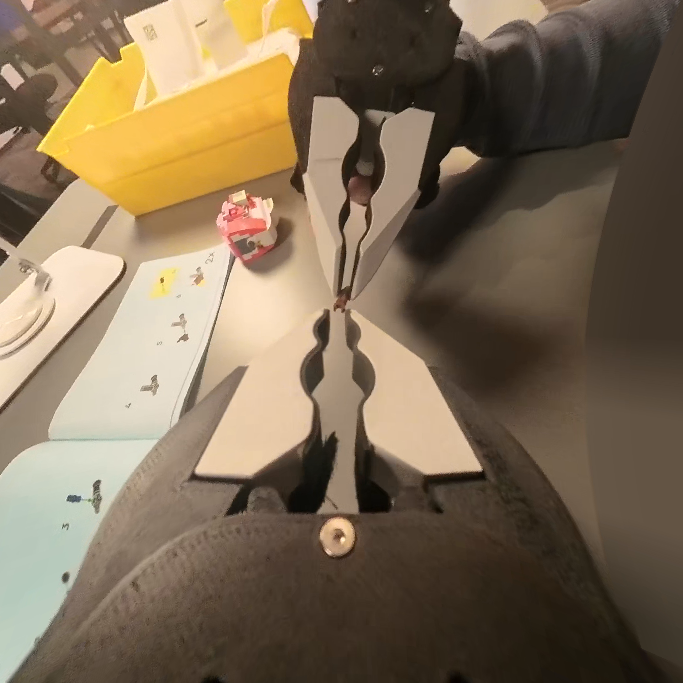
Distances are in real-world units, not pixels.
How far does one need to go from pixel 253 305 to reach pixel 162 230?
0.206 meters

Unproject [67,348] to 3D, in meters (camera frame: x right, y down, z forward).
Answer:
(-0.277, 0.007, 0.289)

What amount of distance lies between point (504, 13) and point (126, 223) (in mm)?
571

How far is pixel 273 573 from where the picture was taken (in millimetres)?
46

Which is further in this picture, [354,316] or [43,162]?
[43,162]

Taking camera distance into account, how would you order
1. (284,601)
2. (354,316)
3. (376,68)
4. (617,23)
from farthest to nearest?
(617,23) → (376,68) → (354,316) → (284,601)

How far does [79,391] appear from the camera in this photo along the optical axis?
248 mm

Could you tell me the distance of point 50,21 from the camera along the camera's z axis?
1.435m

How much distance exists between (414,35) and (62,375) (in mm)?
377

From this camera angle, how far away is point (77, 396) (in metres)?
0.245

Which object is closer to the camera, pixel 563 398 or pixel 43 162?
pixel 563 398

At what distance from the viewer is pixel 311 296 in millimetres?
239

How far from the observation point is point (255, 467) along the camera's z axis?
0.213 ft

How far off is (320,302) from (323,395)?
0.079 meters

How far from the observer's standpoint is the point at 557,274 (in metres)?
0.192

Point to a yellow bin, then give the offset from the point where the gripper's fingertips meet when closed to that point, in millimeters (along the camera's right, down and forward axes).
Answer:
[177,140], offset (-173, -196, 149)

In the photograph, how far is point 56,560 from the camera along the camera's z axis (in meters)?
0.174

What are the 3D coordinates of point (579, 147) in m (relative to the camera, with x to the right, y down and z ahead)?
(0.201, -0.164, 0.243)
